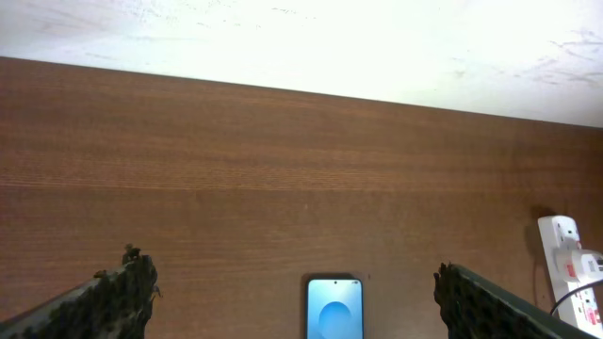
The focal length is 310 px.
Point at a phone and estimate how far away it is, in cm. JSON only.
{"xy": [334, 293], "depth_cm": 38.3}
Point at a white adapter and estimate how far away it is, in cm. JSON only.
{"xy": [578, 310], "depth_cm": 47.7}
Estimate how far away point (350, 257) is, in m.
0.413
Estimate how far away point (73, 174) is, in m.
0.339
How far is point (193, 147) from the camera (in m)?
0.388
